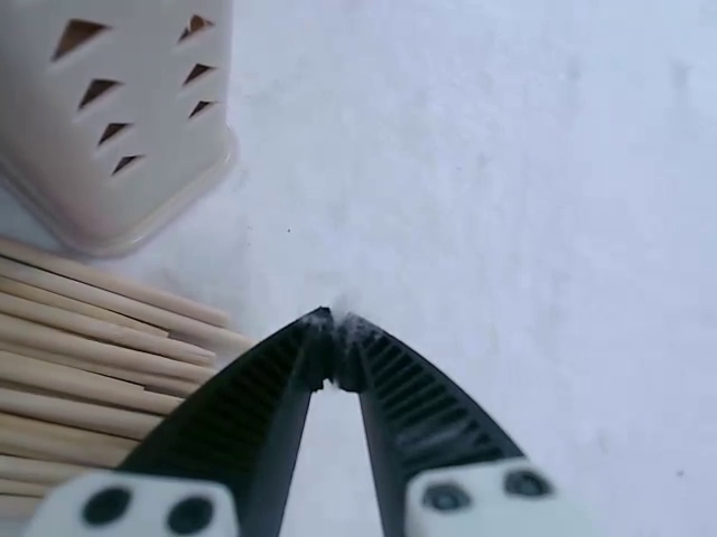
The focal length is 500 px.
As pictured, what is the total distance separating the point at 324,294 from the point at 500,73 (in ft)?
0.48

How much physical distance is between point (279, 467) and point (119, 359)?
87 millimetres

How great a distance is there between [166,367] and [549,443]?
0.14m

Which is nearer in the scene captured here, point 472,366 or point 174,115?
point 174,115

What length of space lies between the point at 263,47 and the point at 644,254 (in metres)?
0.20

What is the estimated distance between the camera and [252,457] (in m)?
0.09

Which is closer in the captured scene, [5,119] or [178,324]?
[5,119]

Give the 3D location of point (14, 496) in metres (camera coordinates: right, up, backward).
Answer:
(-0.104, -0.066, -0.146)

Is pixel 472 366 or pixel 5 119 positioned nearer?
pixel 5 119

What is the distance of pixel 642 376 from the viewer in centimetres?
21.1

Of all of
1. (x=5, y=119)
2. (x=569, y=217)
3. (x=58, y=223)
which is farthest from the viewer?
(x=569, y=217)

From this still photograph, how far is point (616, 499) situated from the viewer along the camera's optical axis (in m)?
0.19

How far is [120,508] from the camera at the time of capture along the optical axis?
73 mm

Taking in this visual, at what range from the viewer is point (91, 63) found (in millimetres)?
98

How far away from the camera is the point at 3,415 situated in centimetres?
14.9

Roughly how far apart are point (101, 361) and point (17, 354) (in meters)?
0.02

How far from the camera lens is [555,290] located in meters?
0.21

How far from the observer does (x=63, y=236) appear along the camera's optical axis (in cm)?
17.0

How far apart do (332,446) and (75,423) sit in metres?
0.08

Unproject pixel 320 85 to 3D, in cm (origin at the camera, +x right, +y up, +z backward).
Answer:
(-2.1, 8.0, -22.2)

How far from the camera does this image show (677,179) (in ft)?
0.83

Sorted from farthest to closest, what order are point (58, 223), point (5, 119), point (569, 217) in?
point (569, 217)
point (58, 223)
point (5, 119)

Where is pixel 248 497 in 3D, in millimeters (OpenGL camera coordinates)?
(-19, -35, -78)
